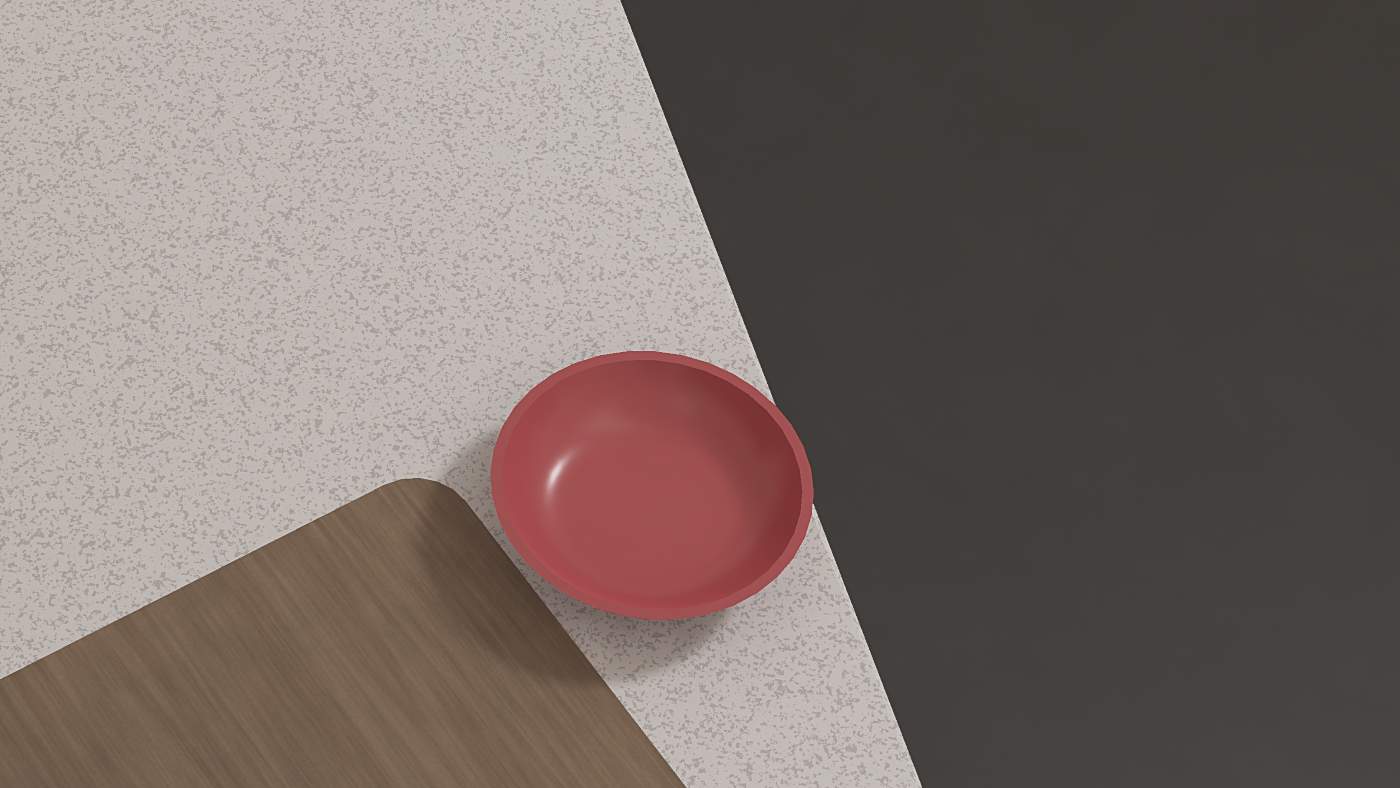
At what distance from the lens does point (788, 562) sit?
3.048 ft

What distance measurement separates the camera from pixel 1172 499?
70.38 inches

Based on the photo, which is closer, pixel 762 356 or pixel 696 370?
pixel 696 370

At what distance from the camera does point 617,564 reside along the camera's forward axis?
940mm

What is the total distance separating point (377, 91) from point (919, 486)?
0.783m

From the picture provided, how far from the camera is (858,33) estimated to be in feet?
6.380

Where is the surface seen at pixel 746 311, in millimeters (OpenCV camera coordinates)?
(24, -42, 1827)

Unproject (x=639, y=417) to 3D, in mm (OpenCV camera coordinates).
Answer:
(-16, 6, 965)

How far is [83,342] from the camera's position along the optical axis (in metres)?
0.968

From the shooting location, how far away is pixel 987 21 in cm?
196.0

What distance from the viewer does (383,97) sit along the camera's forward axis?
1.029 meters

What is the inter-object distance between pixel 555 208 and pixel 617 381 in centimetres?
7.2

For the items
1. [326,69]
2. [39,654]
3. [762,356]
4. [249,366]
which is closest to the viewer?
[39,654]

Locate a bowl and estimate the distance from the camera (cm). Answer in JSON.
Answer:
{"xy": [652, 485], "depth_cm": 95.6}

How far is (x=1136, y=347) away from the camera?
6.039ft

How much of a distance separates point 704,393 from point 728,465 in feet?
0.067

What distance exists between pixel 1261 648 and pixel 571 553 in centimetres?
86.1

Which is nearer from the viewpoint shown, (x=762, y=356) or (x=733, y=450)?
(x=733, y=450)
